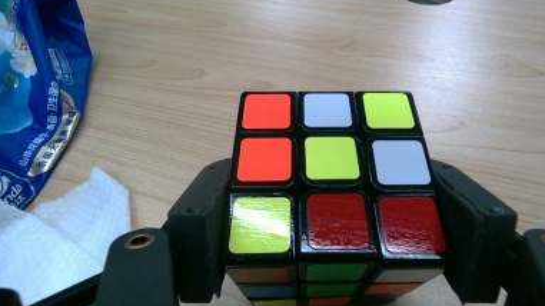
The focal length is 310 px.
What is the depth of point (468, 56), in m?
0.215
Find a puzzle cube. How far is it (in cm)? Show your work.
Pixel: (331, 198)
Edges: (231, 200), (437, 200)
Span in the image = 437 - 231 = 206 px
Physical span ≈ 4.9 cm
Depth = focal length × physical span / span in the image = 310 × 4.9 / 206 = 7.4 cm
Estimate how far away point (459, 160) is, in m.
0.159
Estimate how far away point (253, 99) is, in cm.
8.7
